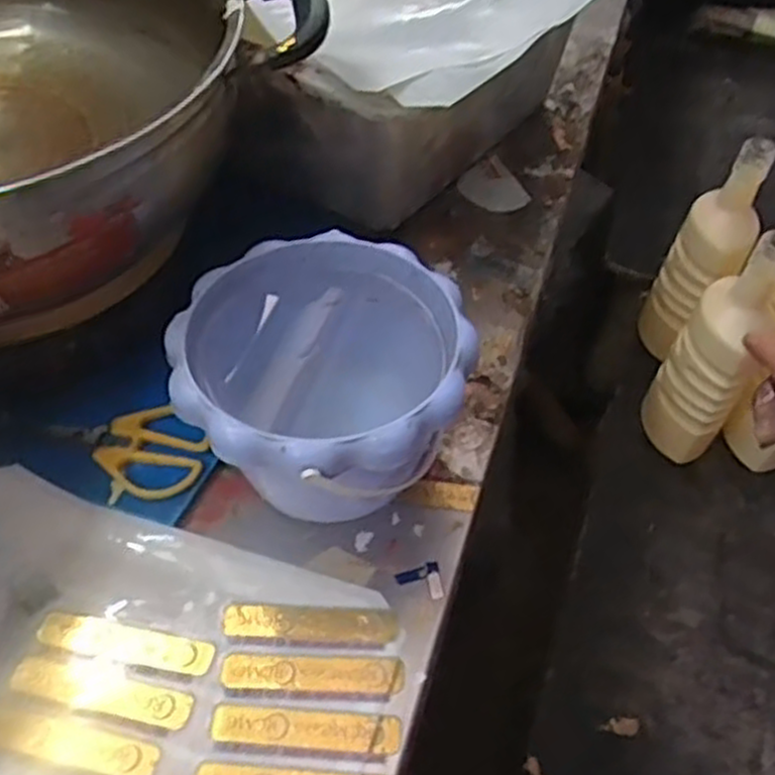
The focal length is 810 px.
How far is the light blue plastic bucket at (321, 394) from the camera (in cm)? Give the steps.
Edge pixels: (165, 357), (478, 357)
Actual span ~ 17.9 cm
Apparent span = 478 - 165 = 313 px
Distance = focal length * actual span / apparent span = 810 * 17.9 / 313 = 46.3 cm
